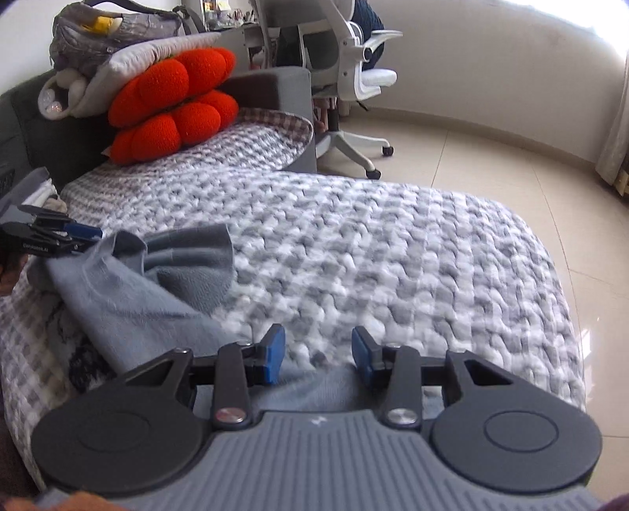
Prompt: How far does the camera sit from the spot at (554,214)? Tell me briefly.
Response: I'd say 97.5 centimetres.

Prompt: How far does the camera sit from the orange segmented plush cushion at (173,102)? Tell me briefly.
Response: I'd say 55.2 centimetres.

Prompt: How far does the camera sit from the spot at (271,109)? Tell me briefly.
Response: I'd say 70.1 centimetres.

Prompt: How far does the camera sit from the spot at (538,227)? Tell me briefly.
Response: I'd say 91.6 centimetres.

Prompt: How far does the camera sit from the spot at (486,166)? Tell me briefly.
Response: I'd say 130.6 centimetres.

